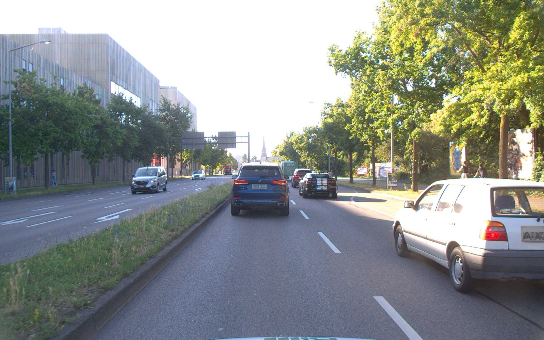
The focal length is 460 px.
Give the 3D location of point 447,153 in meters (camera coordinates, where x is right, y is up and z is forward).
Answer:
(16.55, 1.27, 44.19)

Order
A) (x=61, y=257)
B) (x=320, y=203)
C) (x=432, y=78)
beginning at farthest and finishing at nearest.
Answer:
(x=432, y=78) > (x=320, y=203) > (x=61, y=257)

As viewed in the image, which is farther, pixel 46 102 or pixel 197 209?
pixel 46 102

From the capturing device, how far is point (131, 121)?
56.0 m

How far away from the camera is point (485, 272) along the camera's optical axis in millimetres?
5320

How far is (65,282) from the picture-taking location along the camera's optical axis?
195 inches

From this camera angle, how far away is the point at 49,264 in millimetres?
5682

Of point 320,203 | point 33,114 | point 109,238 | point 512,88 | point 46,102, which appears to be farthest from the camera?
point 33,114

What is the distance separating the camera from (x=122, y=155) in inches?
2587

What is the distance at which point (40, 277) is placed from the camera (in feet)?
17.2

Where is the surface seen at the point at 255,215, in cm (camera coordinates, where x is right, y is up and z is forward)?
(-73, -156, 1565)

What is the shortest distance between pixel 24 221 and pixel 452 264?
13.5m

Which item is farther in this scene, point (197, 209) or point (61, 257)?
point (197, 209)

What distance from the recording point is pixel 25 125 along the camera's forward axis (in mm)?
34886

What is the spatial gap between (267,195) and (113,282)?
9220 millimetres

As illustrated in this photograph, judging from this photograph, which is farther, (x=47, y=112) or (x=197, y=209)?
(x=47, y=112)

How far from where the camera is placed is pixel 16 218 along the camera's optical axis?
53.2 feet

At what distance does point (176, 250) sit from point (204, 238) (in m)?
2.20

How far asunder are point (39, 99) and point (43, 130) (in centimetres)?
217

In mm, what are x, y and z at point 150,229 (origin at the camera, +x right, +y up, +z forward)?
(-2668, -1251, 9653)

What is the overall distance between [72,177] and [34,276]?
5667 centimetres

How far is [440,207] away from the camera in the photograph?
23.7ft

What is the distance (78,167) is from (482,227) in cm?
6039
